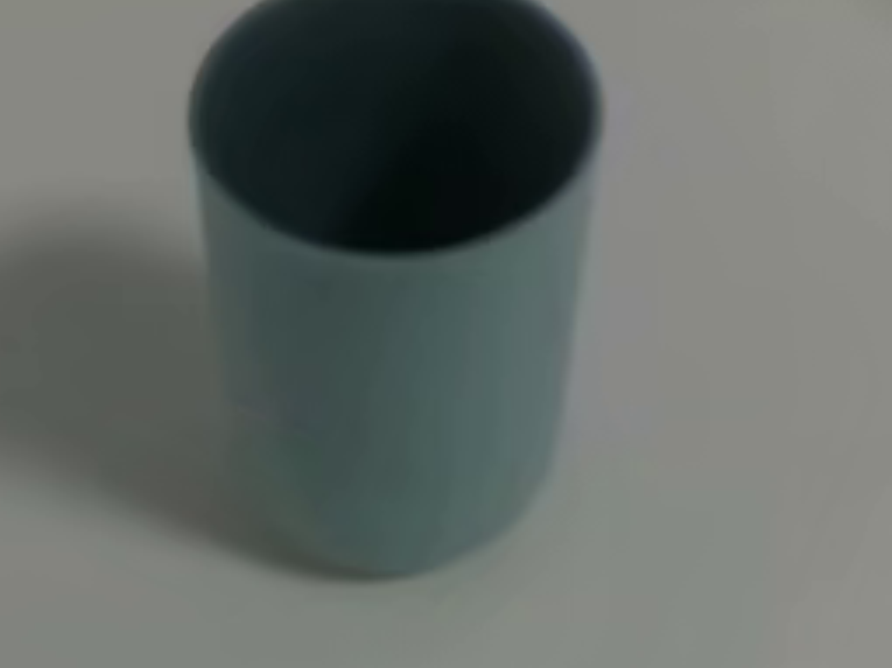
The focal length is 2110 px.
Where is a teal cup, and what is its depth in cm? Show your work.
Position in the image: (397, 120)
Edges: (208, 247), (575, 294)
Size in pixels = √((575 − 208)² + (294 − 247)²) = 370 px
True size ≈ 5.8 cm
Depth = focal length × true size ÷ size in pixels = 2110 × 5.8 ÷ 370 = 33.1 cm
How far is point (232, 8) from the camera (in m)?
0.47
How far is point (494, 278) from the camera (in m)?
0.31
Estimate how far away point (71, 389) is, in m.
0.41
